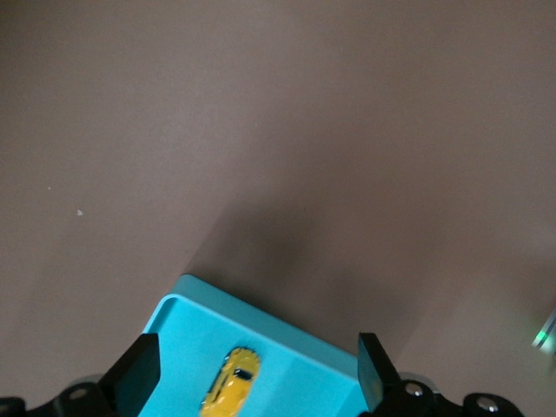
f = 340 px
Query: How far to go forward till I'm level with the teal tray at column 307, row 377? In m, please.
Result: 0.298 m
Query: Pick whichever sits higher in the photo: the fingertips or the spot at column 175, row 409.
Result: The fingertips
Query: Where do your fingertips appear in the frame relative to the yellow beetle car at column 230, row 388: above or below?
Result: Above
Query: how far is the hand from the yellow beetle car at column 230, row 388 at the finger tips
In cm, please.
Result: 31.3 cm
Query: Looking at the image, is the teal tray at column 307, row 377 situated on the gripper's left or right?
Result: Right
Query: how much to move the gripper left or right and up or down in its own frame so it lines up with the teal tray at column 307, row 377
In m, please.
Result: Right by 0.049 m; down by 0.201 m
